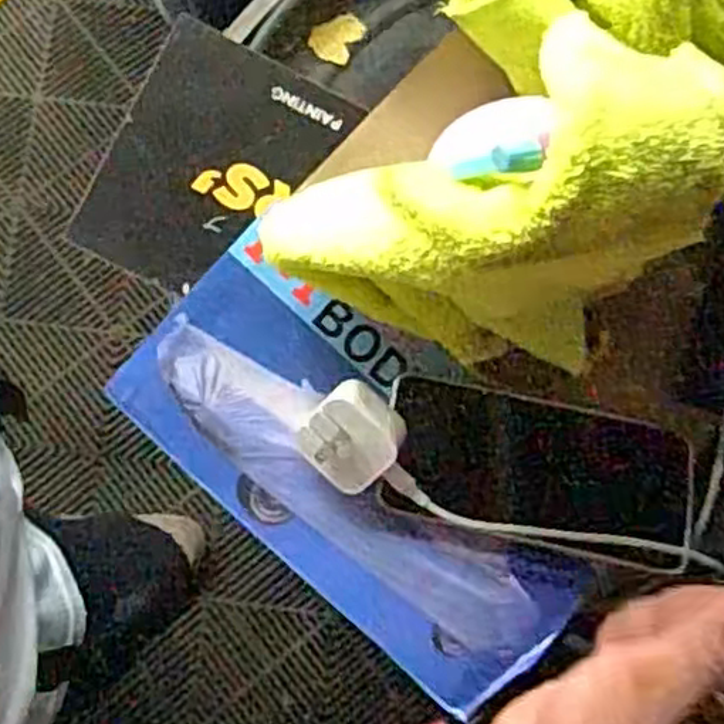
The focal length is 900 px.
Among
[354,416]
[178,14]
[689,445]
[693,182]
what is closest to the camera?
[693,182]

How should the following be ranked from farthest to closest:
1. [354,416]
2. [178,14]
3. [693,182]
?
[178,14], [354,416], [693,182]

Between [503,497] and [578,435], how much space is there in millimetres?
55

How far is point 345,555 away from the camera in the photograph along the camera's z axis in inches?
20.01

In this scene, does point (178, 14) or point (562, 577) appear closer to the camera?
point (562, 577)

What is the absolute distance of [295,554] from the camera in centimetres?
50.3

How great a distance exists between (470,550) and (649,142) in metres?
0.260

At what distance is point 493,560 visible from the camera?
0.520m

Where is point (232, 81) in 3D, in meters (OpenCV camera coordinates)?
(-0.226, -0.493, 1.523)

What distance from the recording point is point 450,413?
54.0 cm

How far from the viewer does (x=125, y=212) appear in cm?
151.0

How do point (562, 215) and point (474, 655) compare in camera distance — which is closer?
point (562, 215)

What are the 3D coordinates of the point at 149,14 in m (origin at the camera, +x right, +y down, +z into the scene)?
(-0.379, -0.624, 1.524)

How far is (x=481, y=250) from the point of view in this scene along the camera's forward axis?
1.194 feet

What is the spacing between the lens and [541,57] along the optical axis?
0.462m

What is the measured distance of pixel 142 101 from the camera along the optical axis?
4.977 ft

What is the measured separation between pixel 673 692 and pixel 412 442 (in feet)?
0.755

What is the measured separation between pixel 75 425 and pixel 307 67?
1.032m

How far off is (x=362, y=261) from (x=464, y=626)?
0.212 meters

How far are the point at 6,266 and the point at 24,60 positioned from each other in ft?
1.235

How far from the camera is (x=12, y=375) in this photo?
1426 millimetres

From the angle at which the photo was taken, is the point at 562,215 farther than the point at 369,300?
No

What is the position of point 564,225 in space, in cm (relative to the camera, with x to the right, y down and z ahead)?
(7.5, -5.3, 35.1)
